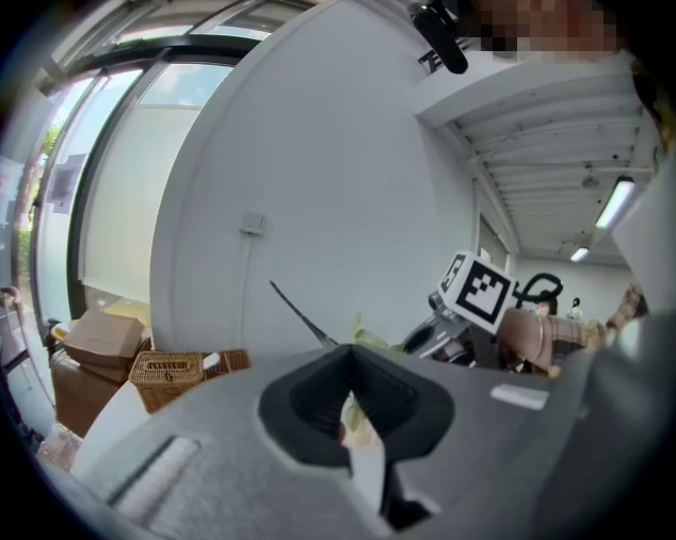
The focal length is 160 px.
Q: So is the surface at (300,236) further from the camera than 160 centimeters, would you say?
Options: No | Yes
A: No
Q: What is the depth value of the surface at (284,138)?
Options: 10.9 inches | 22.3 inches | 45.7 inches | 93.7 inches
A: 22.3 inches
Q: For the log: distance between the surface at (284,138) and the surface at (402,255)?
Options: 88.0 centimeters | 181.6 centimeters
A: 88.0 centimeters
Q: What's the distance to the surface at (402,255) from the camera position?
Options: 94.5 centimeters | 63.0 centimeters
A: 94.5 centimeters
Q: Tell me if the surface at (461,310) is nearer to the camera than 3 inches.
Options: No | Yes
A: No
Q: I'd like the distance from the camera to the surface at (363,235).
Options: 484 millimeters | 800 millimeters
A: 800 millimeters
